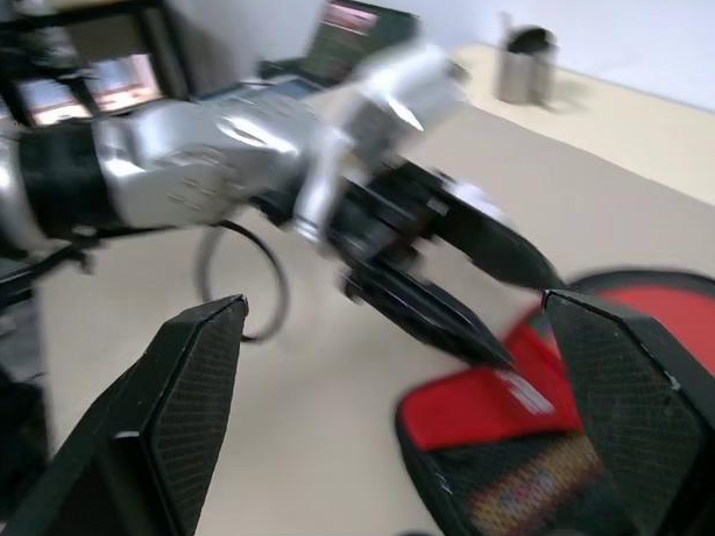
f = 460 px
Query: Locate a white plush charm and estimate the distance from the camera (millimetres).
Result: The camera can't see the white plush charm from here.
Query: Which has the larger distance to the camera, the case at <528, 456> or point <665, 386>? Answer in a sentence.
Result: I'd go with the case at <528, 456>.
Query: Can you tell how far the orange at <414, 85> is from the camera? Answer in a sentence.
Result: I don't see any orange in this image.
